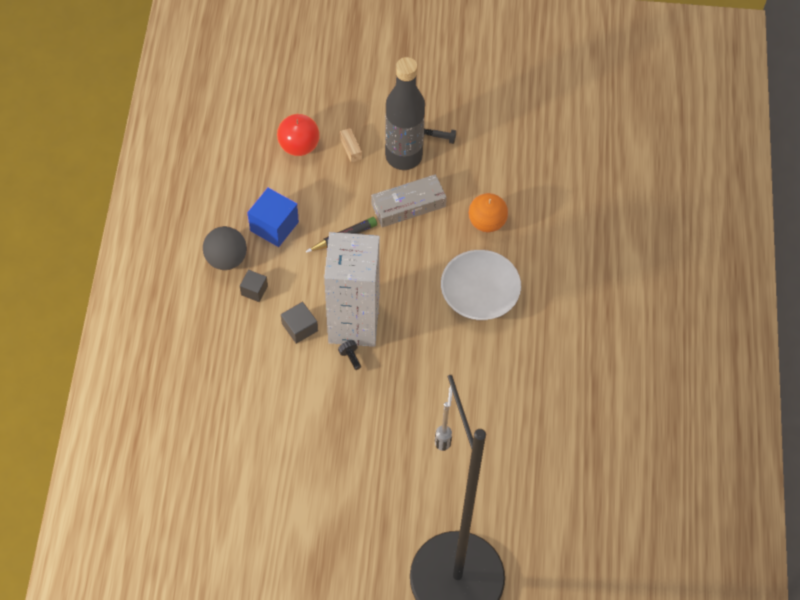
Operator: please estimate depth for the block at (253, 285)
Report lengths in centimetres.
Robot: 220
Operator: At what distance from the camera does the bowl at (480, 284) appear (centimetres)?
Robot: 224
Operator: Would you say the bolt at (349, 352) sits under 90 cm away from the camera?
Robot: nope
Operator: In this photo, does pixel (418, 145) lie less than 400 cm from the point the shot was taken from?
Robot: yep
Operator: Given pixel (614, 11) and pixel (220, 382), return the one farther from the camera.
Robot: pixel (614, 11)
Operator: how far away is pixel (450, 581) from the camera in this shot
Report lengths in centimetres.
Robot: 201
